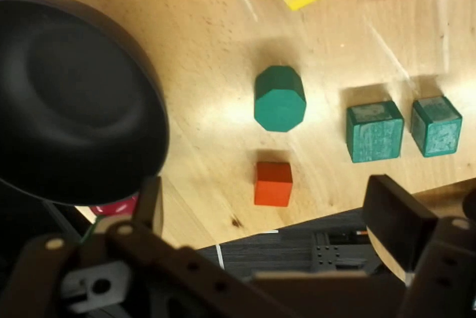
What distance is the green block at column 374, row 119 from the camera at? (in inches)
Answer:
I'd say 12.1 in.
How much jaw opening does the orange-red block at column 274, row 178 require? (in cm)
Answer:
Looks like 3.5 cm.
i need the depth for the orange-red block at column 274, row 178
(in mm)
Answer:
Maybe 355 mm.
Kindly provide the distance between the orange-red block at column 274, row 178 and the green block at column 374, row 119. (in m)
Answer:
Around 0.102 m, point to point.
